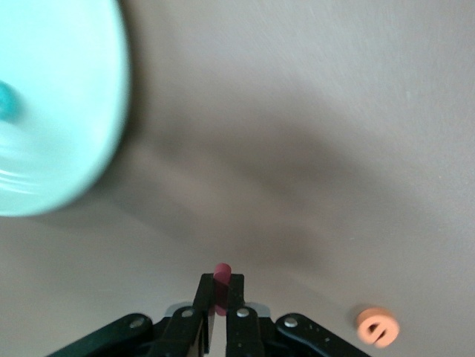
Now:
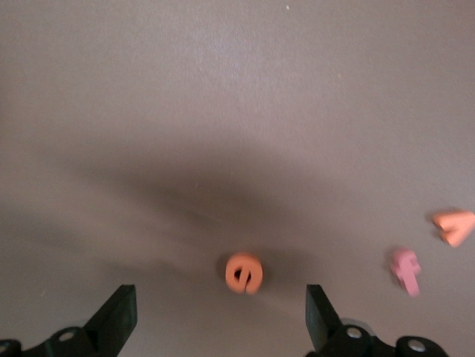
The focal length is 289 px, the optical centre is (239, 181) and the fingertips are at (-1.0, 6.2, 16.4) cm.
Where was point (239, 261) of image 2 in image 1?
[378, 318]
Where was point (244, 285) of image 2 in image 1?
[375, 339]
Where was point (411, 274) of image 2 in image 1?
out of view
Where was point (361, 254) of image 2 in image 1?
out of view
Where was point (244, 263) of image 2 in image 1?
[382, 321]
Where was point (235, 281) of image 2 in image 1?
[367, 333]
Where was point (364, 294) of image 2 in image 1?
out of view
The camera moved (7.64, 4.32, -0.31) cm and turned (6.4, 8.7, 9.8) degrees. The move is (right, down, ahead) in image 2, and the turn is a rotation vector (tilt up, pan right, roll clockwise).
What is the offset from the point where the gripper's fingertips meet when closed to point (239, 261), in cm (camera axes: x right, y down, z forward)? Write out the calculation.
Match in image 1: (378, 318)
Lens distortion: small
Corrected for the turn = (378, 318) rotated by (-6.4, -8.7, -9.8) degrees = (357, 327)
Shift in x = 357 - 239 = 118 px
Pixels from centre = 357 - 239 = 118 px
Depth = (focal length * move right - pixels from centre * move ahead) / shift = (289 * 7.64 - 118 * (-0.31)) / 118 = (2207.96 - (-36.58)) / 118 = 2244.54 / 118 = 19.0 cm
Right of the camera = (x - centre x) * depth / focal length = (239 - 239) * 19.0 / 289 = 0.0 cm
Down from the camera = (y - centre y) * depth / focal length = (261 - 181) * 19.0 / 289 = 5.3 cm
Offset = (right, down, depth) - fingertips = (0.0, 5.3, 19.0) - (-1.0, 6.2, 16.4) = (1.0, -0.9, 2.6) cm
Between the fingers? no
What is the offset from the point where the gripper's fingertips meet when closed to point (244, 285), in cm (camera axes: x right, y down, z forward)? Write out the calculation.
Match in image 1: (375, 339)
Lens distortion: small
Corrected for the turn = (375, 339) rotated by (-6.4, -8.7, -9.8) degrees = (358, 349)
Shift in x = 358 - 244 = 114 px
Pixels from centre = 358 - 239 = 119 px
Depth = (focal length * move right - pixels from centre * move ahead) / shift = (289 * 7.64 - 119 * (-0.31)) / 114 = (2207.96 - (-36.89)) / 114 = 2244.85 / 114 = 19.7 cm
Right of the camera = (x - centre x) * depth / focal length = (244 - 239) * 19.7 / 289 = 0.3 cm
Down from the camera = (y - centre y) * depth / focal length = (285 - 181) * 19.7 / 289 = 7.1 cm
Offset = (right, down, depth) - fingertips = (0.3, 7.1, 19.7) - (-1.0, 6.2, 16.4) = (1.3, 0.9, 3.3) cm
Between the fingers? no
